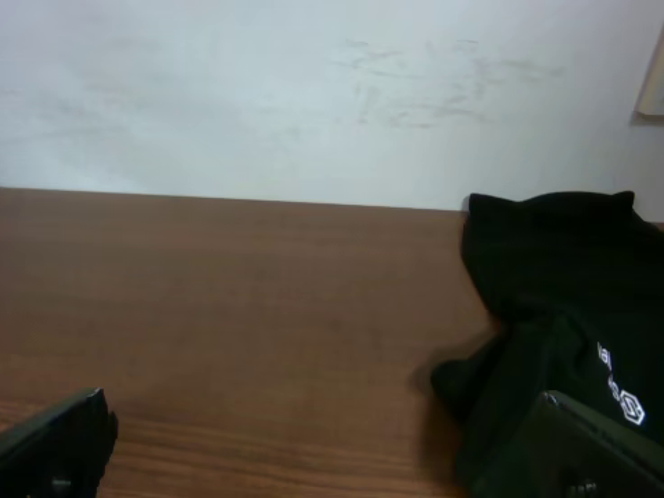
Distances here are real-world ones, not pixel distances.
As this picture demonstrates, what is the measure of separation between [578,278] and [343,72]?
0.353m

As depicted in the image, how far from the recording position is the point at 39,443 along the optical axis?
0.228 ft

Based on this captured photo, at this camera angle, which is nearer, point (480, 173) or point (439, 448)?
point (439, 448)

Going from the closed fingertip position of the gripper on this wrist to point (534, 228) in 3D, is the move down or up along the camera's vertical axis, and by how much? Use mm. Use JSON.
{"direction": "up", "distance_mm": 59}

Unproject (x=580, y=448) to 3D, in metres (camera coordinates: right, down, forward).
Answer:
(0.043, 0.035, 0.078)

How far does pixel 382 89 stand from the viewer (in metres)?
0.559

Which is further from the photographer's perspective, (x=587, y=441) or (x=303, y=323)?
(x=303, y=323)

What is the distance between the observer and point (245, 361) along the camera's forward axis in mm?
350

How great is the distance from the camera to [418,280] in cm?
46.4

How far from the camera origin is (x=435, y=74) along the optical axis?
21.53 inches

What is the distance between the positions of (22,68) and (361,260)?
1.654 feet

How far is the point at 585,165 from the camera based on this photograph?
59.3cm

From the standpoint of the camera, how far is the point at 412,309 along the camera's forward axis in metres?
0.419

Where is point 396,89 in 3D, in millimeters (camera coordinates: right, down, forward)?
(80, -198, 558)

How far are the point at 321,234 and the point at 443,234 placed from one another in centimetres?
15.1

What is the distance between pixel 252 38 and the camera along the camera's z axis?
1.762 feet

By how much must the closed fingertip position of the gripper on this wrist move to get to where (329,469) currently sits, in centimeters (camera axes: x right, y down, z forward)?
(0.2, 9.9, 17.7)

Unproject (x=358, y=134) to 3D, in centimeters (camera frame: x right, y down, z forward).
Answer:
(3.5, -14.9, 58.7)

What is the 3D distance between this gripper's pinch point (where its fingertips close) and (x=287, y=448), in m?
0.211

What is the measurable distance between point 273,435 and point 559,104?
1.681ft

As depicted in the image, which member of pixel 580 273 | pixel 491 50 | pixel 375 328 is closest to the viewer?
pixel 375 328

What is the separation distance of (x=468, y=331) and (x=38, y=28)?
613 millimetres

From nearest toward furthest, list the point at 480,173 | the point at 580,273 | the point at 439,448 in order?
the point at 439,448 → the point at 580,273 → the point at 480,173

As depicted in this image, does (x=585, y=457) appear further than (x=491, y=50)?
No

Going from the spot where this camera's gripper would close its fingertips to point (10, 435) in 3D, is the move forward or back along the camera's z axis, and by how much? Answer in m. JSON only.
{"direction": "back", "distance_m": 0.027}

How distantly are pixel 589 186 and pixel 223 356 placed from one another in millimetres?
527

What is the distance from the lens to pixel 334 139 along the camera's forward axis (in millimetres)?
591
